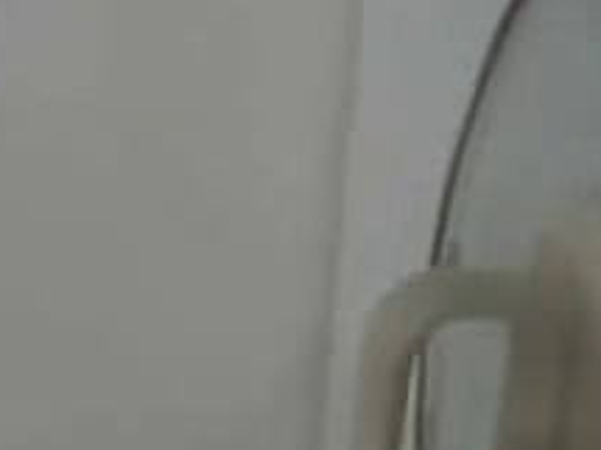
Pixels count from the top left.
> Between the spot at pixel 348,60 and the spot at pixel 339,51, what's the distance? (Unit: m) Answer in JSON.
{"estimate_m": 0.006}
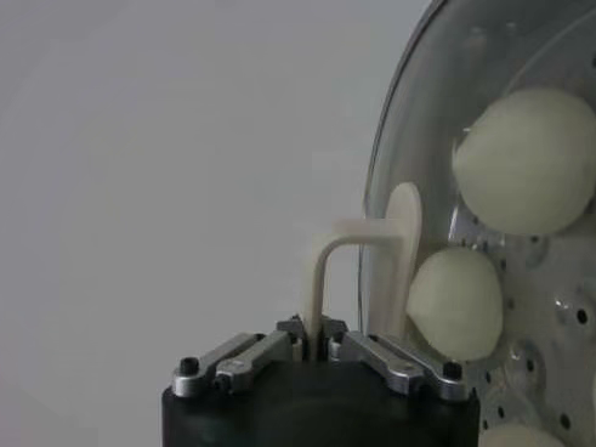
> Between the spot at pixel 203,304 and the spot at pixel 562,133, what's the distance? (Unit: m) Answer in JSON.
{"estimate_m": 0.493}
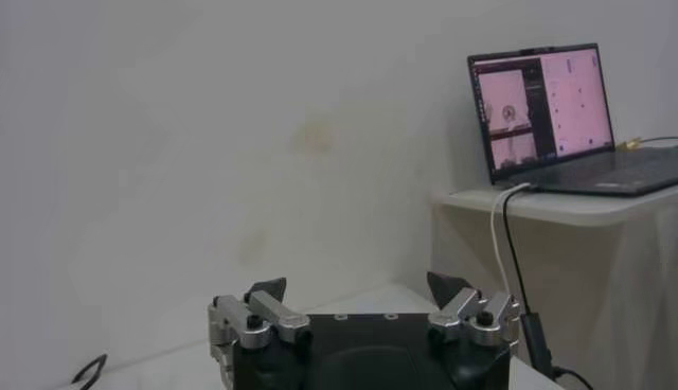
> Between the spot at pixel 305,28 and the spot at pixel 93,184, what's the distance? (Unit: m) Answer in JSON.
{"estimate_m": 0.445}
